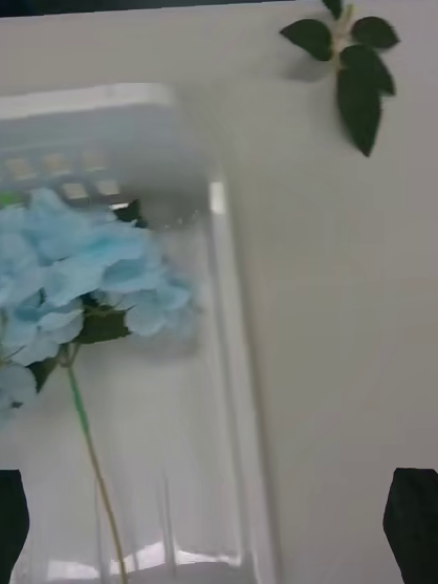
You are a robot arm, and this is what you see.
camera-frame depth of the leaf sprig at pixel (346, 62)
Approx. 35.1 centimetres
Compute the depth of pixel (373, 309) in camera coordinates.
Approx. 33.2 centimetres
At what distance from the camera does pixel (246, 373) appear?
Approx. 28.6 centimetres
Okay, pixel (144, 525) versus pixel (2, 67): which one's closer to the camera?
Pixel (144, 525)
